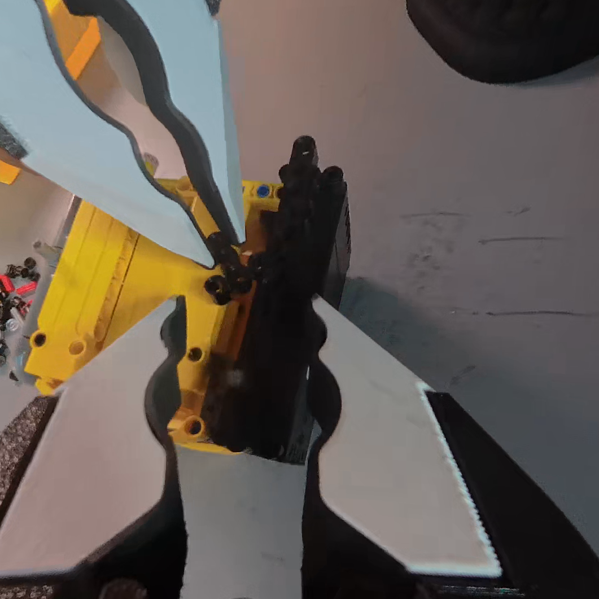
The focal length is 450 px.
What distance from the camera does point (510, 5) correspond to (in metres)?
0.263

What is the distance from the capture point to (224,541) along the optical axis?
0.648ft

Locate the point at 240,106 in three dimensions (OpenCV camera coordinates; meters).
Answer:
(-0.042, -0.125, 0.315)

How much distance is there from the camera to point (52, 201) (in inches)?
12.87

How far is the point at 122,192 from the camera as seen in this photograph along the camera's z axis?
0.411 feet

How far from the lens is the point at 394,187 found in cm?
25.8

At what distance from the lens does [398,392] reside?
9.7 cm

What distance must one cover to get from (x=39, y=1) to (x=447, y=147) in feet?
0.676

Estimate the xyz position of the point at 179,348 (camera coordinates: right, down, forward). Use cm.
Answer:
(-3.3, 1.4, 12.0)

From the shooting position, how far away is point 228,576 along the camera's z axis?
0.191 metres

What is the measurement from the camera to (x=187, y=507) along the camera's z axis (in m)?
0.208

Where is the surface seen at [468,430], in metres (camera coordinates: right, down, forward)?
(0.031, 0.025, 0.088)

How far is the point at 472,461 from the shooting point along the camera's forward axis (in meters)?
0.081
